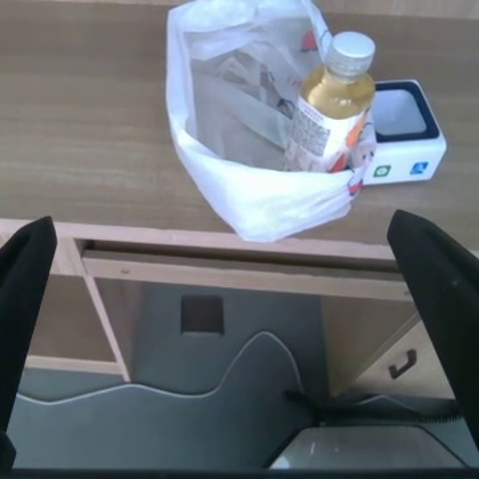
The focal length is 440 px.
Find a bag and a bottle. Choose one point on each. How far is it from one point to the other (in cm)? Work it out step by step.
Bag: at (242, 41), depth ≈ 55.5 cm
Bottle: at (337, 88), depth ≈ 37.2 cm
Difference across the image ≈ 13.7 cm
Depth difference = 55.5 − 37.2 = 18.3 cm
Straight-line distance = √(difference across the image² + depth difference²) = √(13.7² + 18.3²) = 22.9 cm
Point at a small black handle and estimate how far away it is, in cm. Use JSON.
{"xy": [397, 371], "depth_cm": 75.1}
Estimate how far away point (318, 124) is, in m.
0.394
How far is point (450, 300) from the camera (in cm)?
10.1
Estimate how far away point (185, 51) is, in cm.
47.5
